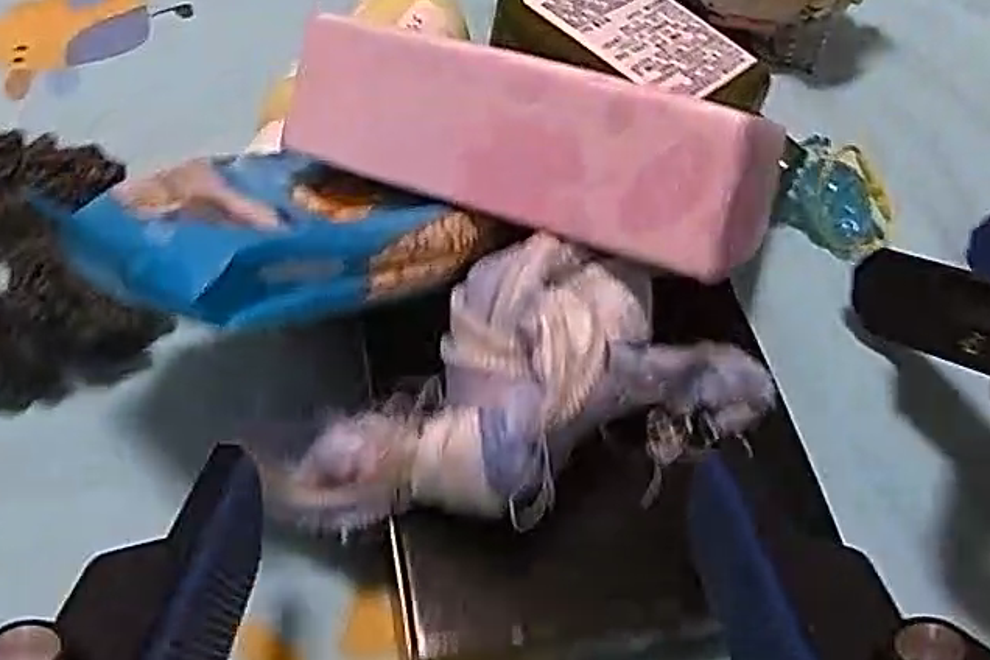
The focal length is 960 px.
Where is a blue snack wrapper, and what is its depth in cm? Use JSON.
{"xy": [251, 240], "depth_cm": 12.5}
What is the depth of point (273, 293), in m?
0.127
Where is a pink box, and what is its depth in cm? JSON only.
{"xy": [623, 170], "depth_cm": 13.8}
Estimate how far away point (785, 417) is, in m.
0.157
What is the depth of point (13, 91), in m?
0.218
